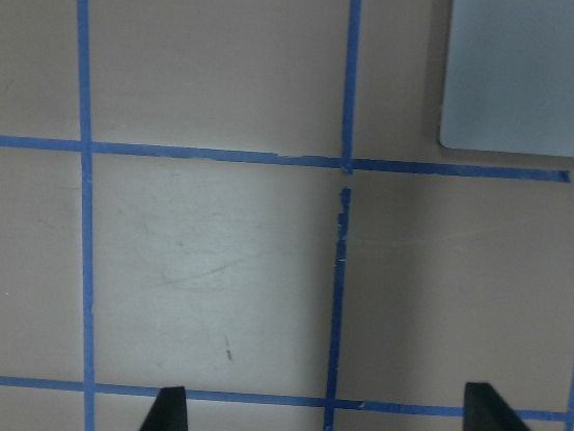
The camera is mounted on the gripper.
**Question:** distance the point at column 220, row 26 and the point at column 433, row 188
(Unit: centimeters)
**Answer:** 24.2 cm

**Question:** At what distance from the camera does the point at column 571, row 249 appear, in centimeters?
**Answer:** 45.6 cm

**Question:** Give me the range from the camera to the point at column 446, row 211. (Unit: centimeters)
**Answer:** 45.2 cm

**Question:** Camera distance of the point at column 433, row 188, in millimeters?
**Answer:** 448 mm

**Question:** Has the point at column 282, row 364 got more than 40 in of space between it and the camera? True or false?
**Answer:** false

